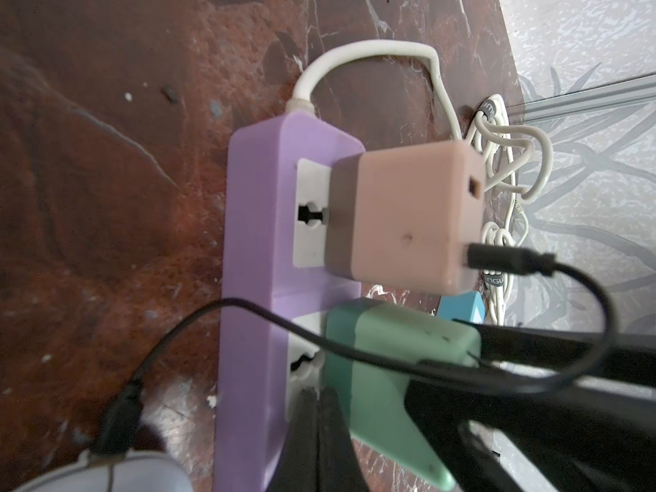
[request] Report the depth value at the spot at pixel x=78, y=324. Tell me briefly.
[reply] Estimated at 73 mm.
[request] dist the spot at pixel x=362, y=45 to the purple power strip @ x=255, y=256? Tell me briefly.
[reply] Best guess: 129 mm.
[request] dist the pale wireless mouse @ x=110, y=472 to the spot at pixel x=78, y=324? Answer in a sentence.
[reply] They're about 37 mm apart.
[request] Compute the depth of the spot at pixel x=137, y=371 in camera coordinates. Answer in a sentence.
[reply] It's about 84 mm away.
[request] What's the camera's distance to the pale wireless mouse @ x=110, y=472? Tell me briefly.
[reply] About 70 mm.
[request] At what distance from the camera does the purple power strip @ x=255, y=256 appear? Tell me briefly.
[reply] About 90 mm from the camera.
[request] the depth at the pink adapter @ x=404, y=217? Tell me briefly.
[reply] Somewhere near 82 mm.
